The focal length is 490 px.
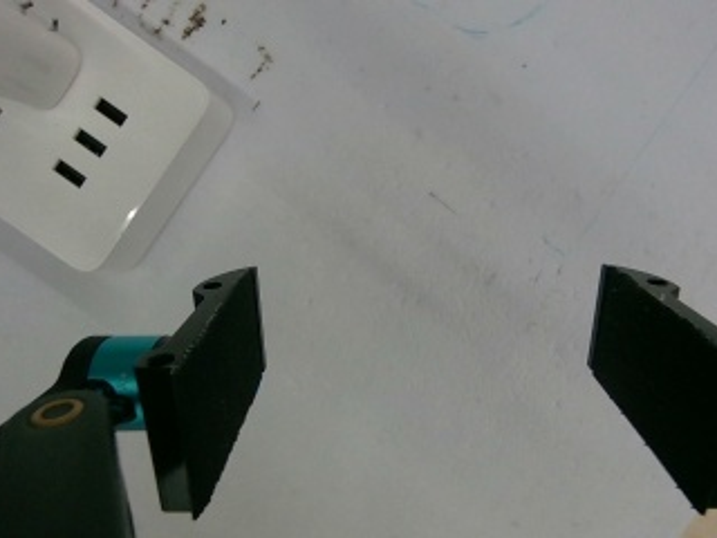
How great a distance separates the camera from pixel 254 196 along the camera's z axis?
0.696ft

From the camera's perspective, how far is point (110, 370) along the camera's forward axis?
0.08 metres

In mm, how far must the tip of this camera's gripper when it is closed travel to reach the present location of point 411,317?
102

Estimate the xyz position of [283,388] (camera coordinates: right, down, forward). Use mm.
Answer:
(-33, 53, 217)

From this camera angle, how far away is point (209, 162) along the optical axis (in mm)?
211

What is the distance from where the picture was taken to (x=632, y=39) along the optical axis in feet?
0.67

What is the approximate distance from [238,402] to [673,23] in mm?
232

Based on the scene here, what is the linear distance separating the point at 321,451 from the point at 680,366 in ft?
0.56

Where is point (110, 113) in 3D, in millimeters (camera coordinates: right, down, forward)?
(-92, -58, 183)

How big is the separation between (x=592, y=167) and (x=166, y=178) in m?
0.18

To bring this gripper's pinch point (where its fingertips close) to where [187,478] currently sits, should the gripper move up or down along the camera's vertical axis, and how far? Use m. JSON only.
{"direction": "down", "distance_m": 0.024}

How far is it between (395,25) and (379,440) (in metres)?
0.18

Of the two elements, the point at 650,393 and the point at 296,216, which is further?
the point at 296,216

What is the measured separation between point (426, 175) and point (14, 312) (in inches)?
7.51

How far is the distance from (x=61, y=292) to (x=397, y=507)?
177 millimetres

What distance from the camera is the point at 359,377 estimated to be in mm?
215

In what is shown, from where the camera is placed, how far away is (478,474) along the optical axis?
0.22m

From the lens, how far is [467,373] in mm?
213

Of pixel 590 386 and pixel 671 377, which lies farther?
pixel 590 386

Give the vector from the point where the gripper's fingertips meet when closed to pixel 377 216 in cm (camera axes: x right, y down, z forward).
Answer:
(-0.4, -2.9, 9.9)

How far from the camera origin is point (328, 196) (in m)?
0.21

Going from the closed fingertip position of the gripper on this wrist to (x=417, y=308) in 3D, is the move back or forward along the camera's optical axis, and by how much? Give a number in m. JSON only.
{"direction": "forward", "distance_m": 0.100}

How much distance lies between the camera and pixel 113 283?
0.711ft

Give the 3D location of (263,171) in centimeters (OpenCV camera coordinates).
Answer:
(-4.1, -4.2, 21.2)

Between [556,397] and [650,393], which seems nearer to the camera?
[650,393]
